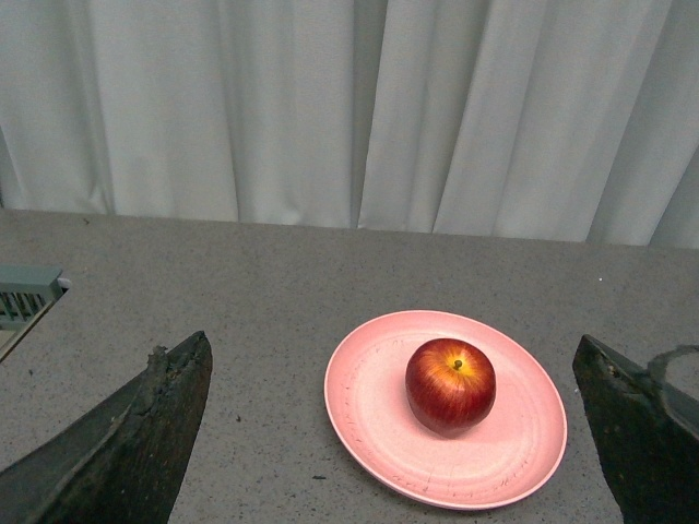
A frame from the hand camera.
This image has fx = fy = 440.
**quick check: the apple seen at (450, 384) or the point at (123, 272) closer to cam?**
apple seen at (450, 384)

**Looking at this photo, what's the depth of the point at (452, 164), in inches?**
25.6

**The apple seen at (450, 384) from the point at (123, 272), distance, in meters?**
0.465

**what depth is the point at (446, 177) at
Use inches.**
26.8

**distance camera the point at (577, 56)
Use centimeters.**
57.5

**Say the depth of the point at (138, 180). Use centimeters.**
69.5

